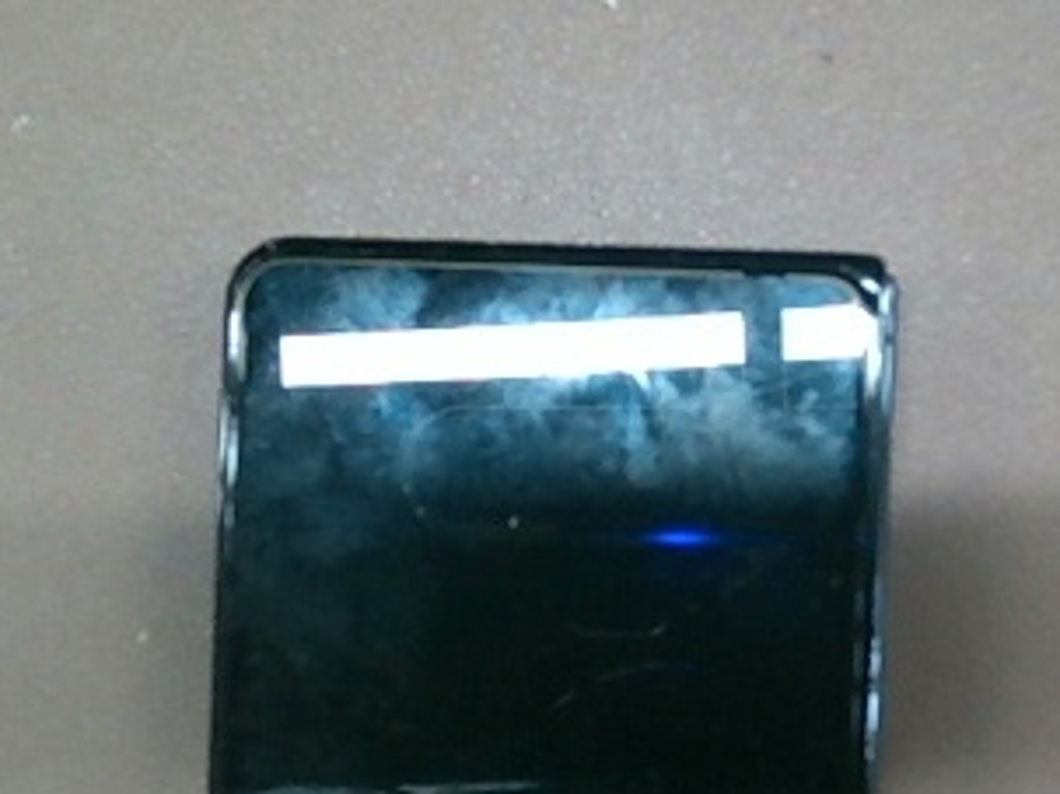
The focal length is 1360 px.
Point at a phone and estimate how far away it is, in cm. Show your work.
Location: (547, 753)
Edge pixels: (210, 759), (870, 783)
Size in pixels = sqrt((870 - 210)**2 + (783 - 759)**2) = 660 px
Actual size ~ 6.7 cm
Depth = focal length * actual size / size in pixels = 1360 * 6.7 / 660 = 13.8 cm
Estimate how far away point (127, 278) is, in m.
0.15
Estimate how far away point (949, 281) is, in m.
0.15
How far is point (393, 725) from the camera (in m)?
0.14
